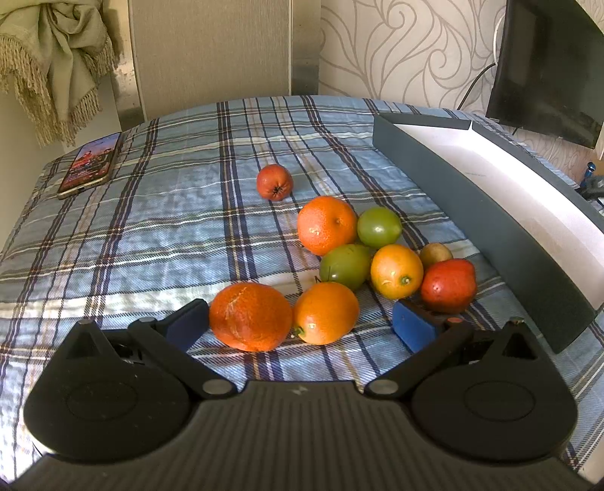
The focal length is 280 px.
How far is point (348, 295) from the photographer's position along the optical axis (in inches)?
5.37

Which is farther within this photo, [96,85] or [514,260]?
[96,85]

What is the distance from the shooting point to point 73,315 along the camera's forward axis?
0.454ft

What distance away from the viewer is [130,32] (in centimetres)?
32.8

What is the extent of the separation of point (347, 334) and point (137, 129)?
0.414 metres

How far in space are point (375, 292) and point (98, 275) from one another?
0.191 meters

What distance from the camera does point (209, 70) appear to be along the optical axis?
16.72 inches

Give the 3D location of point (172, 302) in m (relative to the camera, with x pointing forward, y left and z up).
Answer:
(0.155, 0.078, -0.039)

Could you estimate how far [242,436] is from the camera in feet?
0.146

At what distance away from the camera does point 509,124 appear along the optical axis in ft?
1.902

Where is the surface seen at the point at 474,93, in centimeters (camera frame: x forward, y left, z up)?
(58.6, -47.1, 39.2)

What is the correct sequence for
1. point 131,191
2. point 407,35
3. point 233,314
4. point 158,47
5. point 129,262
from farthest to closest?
point 407,35, point 158,47, point 131,191, point 129,262, point 233,314

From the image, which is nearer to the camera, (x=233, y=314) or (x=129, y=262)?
(x=233, y=314)

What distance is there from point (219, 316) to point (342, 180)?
0.589 feet

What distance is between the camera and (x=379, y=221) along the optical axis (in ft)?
0.572

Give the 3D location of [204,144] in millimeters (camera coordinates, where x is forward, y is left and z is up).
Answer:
(320, 119, 115)

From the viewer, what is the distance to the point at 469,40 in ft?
1.588

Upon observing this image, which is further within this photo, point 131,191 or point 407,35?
point 407,35

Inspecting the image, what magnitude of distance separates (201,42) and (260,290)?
0.475 metres

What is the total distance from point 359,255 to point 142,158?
292 mm

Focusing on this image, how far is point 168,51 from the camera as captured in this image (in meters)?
0.379

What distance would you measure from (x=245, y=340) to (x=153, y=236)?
0.426 feet

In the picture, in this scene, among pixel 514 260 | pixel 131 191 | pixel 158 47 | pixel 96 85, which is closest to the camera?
pixel 514 260
